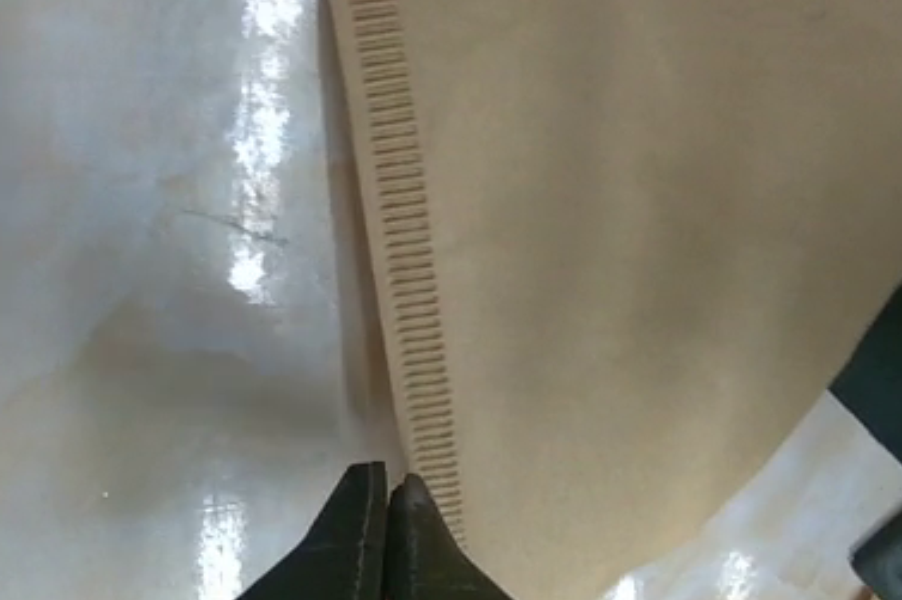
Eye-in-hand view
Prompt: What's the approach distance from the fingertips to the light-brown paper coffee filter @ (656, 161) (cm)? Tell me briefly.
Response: 3.3 centimeters more.

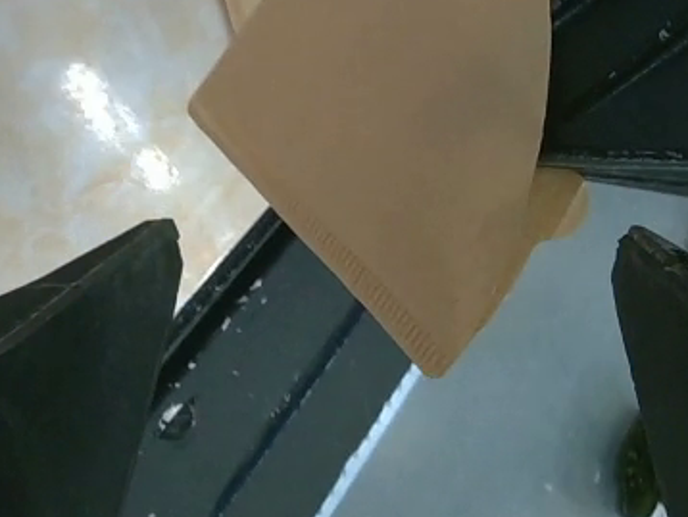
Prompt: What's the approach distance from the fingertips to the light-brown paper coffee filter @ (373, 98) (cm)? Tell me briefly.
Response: 4.1 centimeters more.

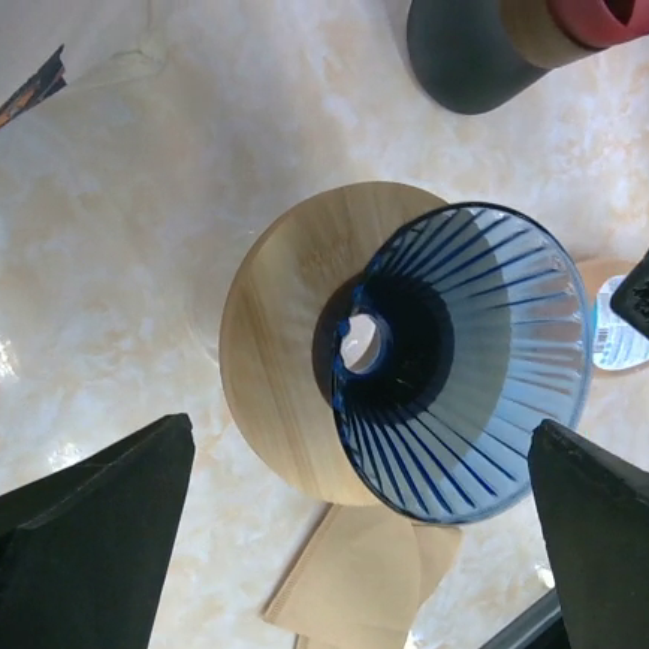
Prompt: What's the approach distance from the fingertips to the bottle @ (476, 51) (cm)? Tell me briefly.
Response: 26.0 centimeters more.

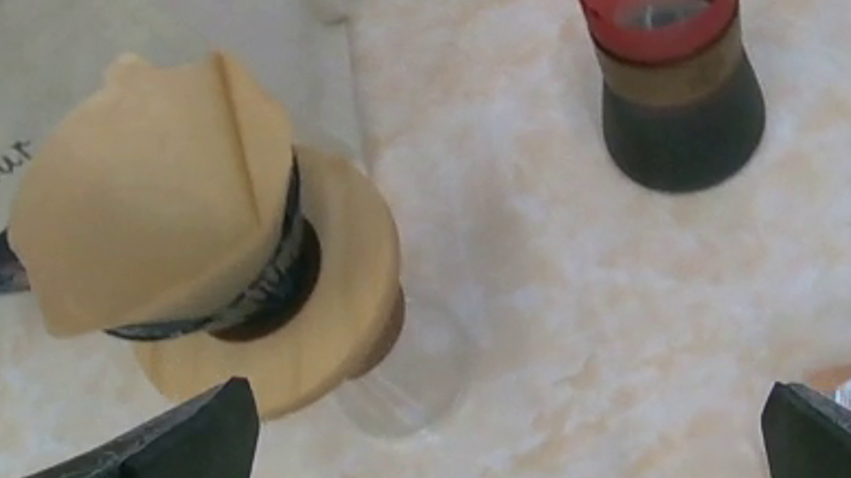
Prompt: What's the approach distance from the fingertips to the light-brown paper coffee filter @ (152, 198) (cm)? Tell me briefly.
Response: 13.3 centimeters more.

